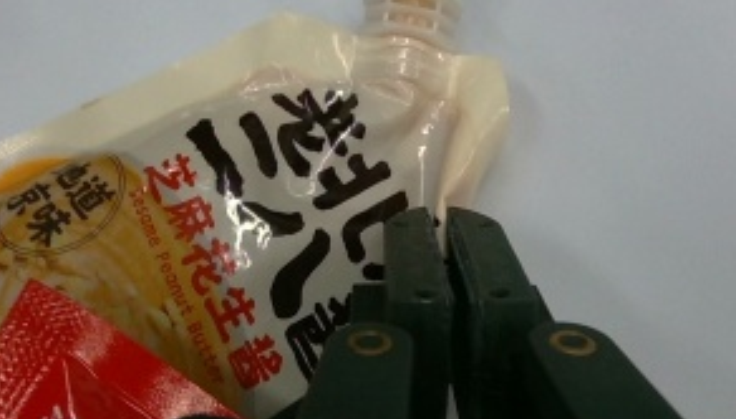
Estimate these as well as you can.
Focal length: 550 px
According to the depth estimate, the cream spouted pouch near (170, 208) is 103mm from the camera.
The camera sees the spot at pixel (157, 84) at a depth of 132mm.
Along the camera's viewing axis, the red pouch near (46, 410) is 84mm out.
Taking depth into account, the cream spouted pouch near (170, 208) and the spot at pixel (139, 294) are 17mm apart.
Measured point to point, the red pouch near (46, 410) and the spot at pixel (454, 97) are 91mm apart.
